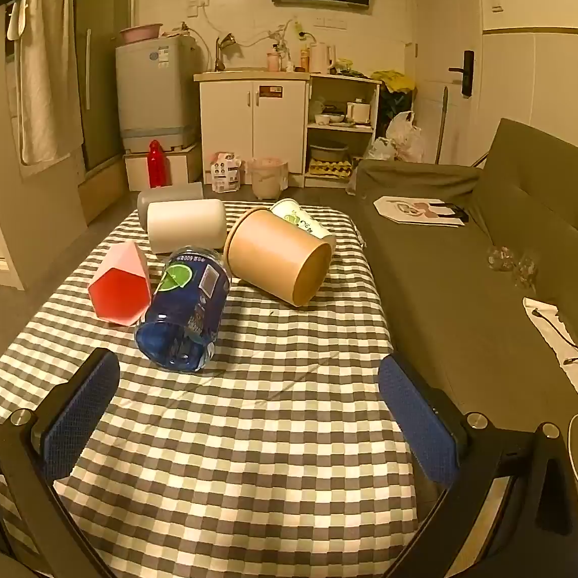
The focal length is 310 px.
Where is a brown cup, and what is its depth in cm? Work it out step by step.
Pixel: (268, 252)
Edges: (231, 231), (322, 282)
Span in the image = sqrt((322 - 231)^2 + (282 - 231)^2) = 104 px
Real span: about 11.0 cm
Distance from the camera = focal length * real span / span in the image = 310 * 11.0 / 104 = 32.8 cm
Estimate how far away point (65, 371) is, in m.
0.242
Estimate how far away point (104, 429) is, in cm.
19.9
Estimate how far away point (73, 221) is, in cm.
149.0
